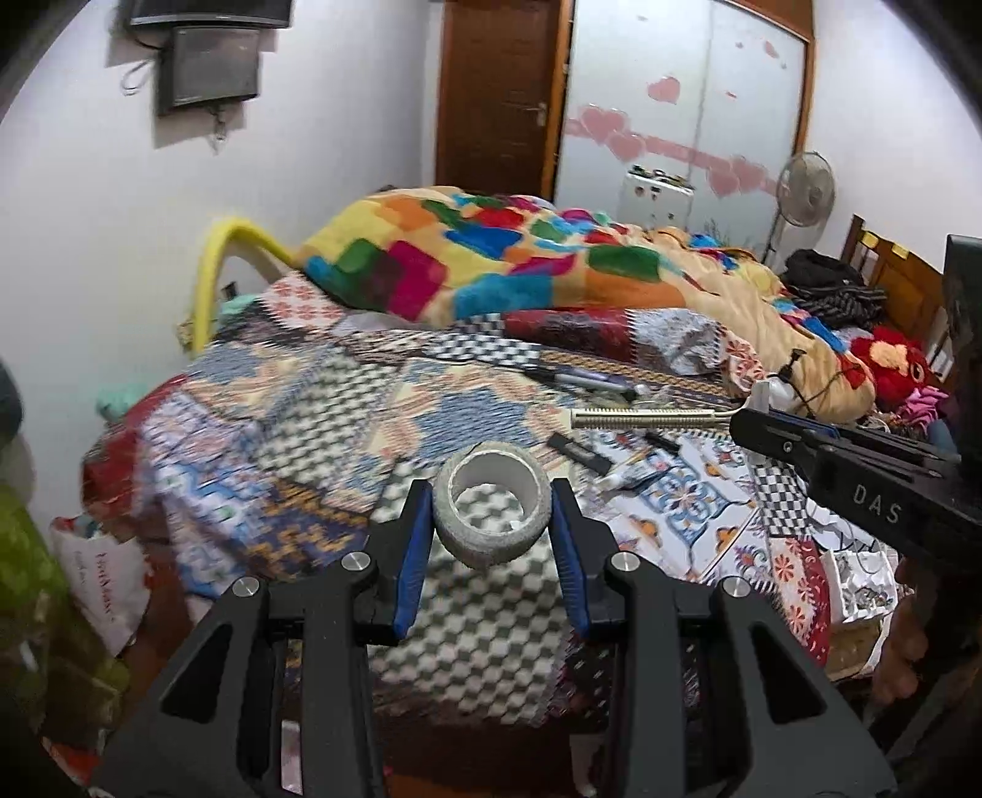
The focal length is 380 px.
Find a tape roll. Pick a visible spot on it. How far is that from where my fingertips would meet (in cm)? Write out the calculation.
Where the fingertips would meet: pixel (491, 493), depth ≈ 13.1 cm
Tape roll: pixel (506, 466), depth ≈ 12.2 cm
Forward = object depth − fingertip depth = 12.2 − 13.1 = -0.9 cm
Right of the fingertips ≈ 0.5 cm
Down from the fingertips ≈ -1.2 cm
Straight-line distance = √(forward² + right² + down²) = √((-0.9)² + 0.5² + (-1.2)²) = 1.6 cm
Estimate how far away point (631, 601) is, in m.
0.07
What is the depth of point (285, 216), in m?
1.28
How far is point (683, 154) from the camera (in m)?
1.64
